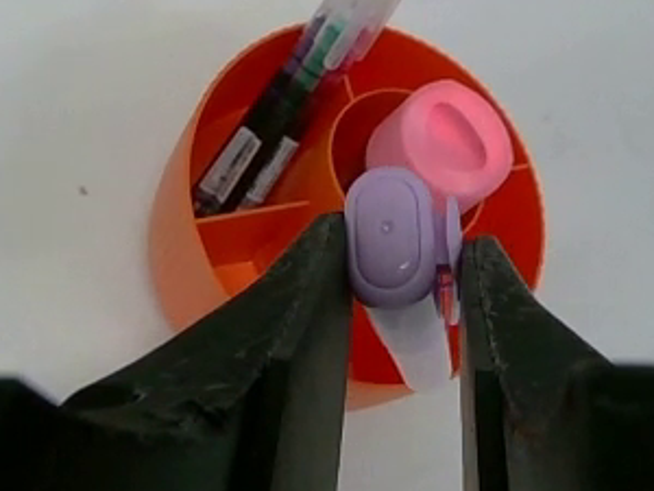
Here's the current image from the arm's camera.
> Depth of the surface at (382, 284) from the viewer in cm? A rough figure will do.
approximately 14 centimetres
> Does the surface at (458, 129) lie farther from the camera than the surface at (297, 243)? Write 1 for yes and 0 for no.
1
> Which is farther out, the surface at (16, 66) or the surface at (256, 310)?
the surface at (16, 66)
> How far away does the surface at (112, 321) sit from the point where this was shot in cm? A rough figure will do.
approximately 37 centimetres
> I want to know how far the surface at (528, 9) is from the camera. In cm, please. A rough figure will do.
approximately 52 centimetres
